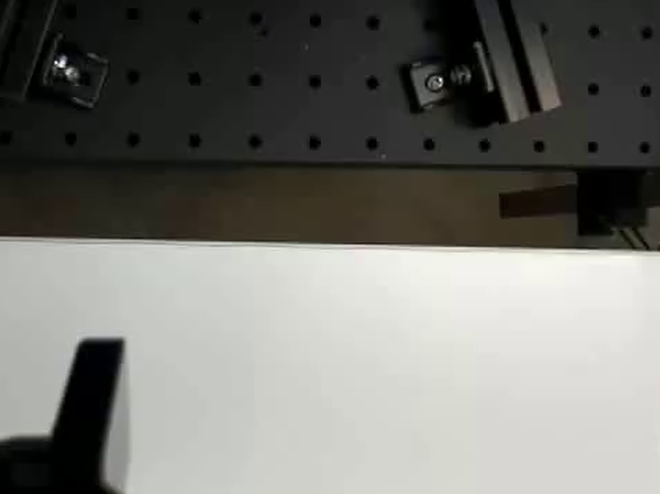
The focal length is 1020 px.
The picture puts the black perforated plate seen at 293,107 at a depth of 21 inches.
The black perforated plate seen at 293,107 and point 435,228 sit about 33 inches from each other.
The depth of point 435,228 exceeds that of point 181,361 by 33 inches.
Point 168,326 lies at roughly 20 inches from the camera.
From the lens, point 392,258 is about 21 inches away.
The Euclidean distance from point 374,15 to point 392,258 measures 5 inches.
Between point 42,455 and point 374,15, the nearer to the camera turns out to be point 42,455.
